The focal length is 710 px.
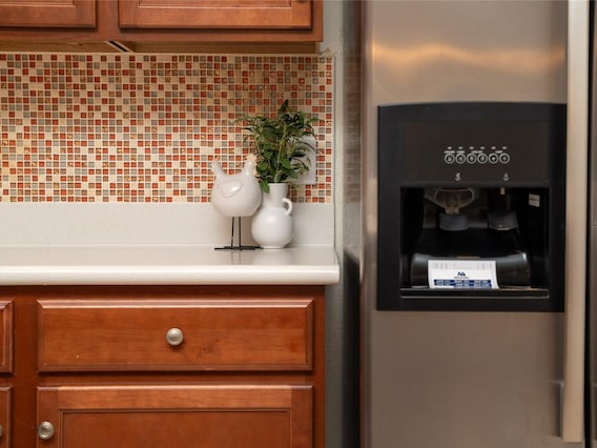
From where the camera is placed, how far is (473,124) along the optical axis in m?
1.34

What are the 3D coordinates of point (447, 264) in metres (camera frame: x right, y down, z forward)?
(0.29, 0.08, 1.38)

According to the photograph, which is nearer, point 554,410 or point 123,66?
point 554,410

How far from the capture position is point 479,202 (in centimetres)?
146

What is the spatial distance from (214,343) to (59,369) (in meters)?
0.31

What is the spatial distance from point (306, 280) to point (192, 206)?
2.09ft

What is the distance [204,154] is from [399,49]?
779 millimetres

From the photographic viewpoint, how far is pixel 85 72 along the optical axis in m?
1.93

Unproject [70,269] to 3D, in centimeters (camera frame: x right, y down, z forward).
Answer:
(-45, 9, 141)

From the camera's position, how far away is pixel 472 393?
1.36 m

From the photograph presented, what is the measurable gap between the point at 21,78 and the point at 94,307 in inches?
32.5

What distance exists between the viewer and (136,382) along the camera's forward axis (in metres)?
1.44

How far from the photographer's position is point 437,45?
1321 mm

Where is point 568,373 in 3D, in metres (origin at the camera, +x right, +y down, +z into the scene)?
(0.50, 0.28, 1.33)

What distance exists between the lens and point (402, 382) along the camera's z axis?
1.36 metres

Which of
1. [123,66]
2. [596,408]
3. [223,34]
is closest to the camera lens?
[596,408]

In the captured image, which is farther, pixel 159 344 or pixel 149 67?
pixel 149 67

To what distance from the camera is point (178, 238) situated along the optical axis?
1.96 metres

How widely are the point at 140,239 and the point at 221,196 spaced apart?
320 millimetres

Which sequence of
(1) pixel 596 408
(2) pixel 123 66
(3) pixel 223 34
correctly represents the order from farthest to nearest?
(2) pixel 123 66 > (3) pixel 223 34 > (1) pixel 596 408

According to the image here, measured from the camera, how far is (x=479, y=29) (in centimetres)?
132

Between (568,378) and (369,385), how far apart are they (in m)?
0.37
